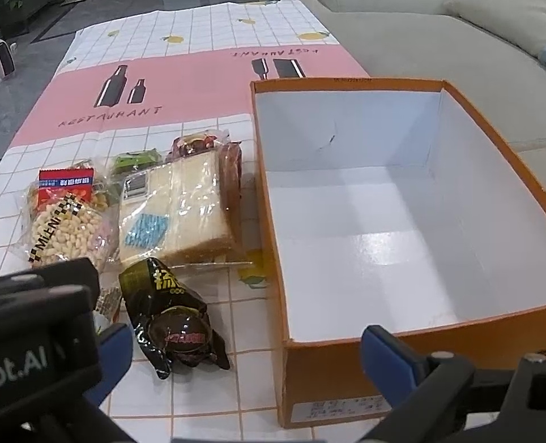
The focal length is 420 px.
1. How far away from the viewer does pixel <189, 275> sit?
around 352 millimetres
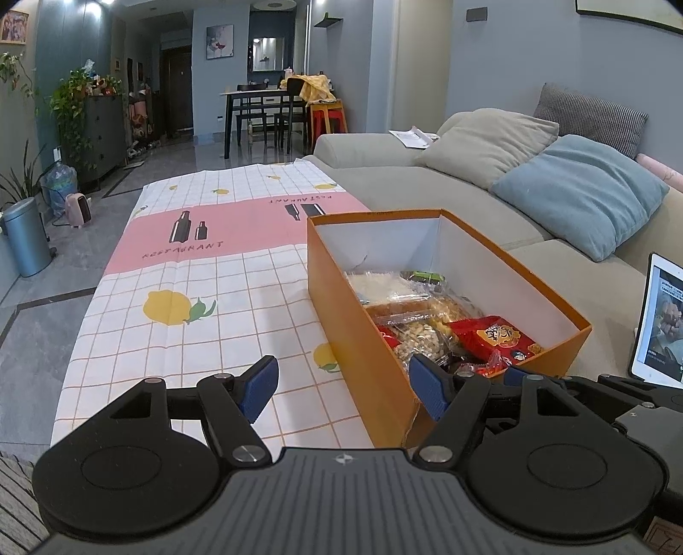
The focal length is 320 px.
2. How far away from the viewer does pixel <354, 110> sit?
around 2627 millimetres
